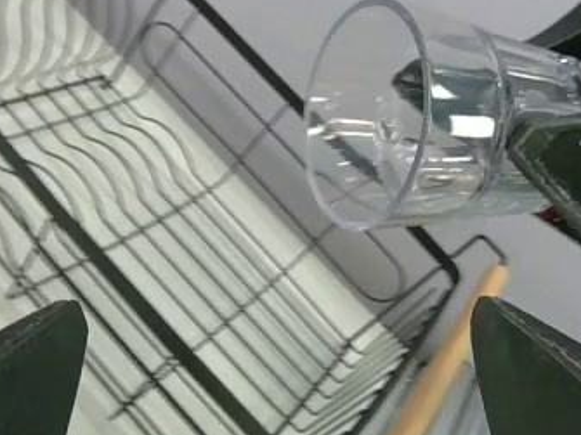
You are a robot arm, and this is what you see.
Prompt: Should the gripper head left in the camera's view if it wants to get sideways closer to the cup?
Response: no

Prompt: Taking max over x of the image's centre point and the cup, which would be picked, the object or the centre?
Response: the object

